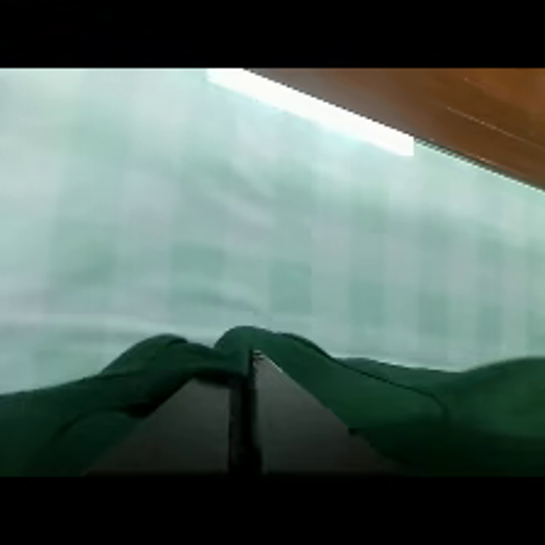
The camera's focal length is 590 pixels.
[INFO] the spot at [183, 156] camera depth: 400 mm
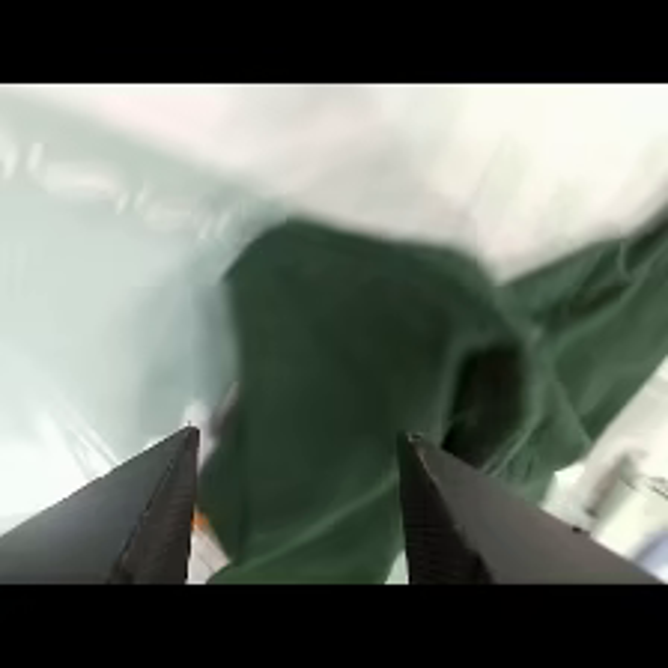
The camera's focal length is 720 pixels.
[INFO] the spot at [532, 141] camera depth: 365 mm
